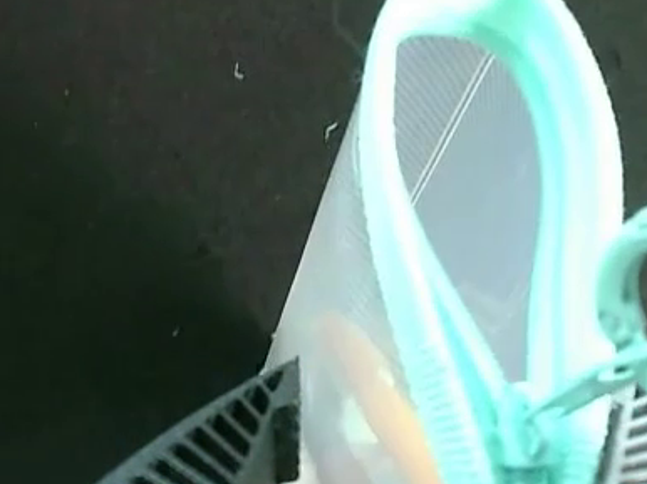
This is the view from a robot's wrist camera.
Prompt: From this vantage point, how far off is pixel (247,193)?
Response: about 34.4 centimetres

Prompt: How far is pixel (173,5) from where the picture was taken?
Response: about 36.9 centimetres

Prompt: I want to know how far pixel (143,109) is from the camera.
Response: about 35.4 centimetres

Prompt: What's the depth of pixel (72,208) in this frame?
Response: about 34.2 centimetres

Prompt: Is pixel (186,238) less than 50 centimetres away from where the picture was taken? (Y/N)
Response: Y

